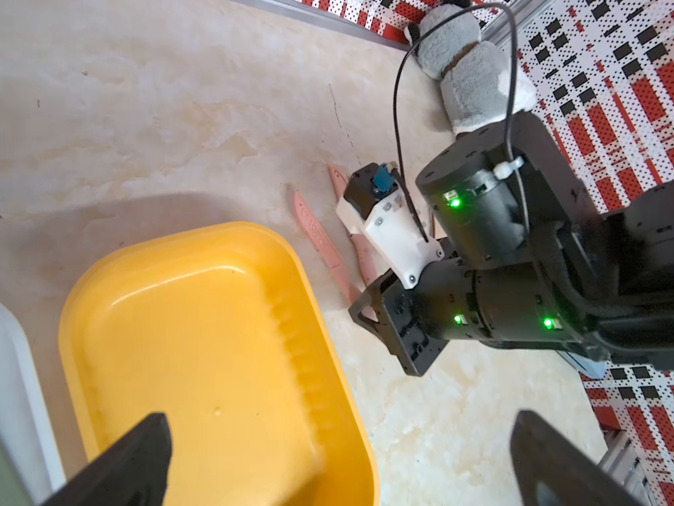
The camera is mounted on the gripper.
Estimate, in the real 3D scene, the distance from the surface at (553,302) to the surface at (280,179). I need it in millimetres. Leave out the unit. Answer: 284
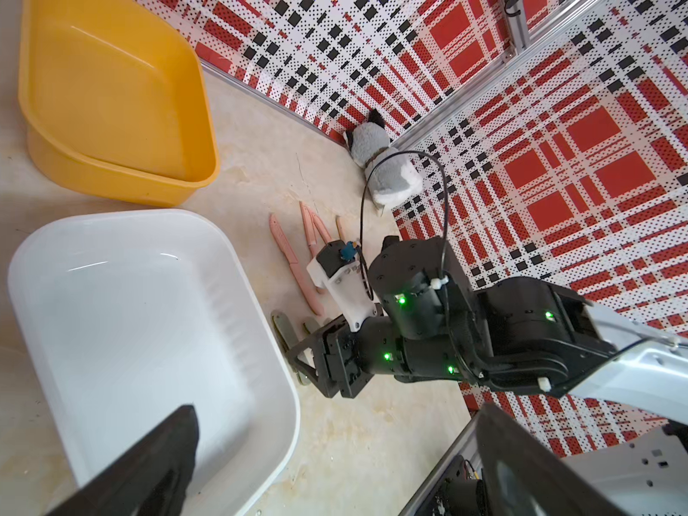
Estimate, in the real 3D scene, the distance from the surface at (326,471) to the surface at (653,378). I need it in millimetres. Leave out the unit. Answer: 328
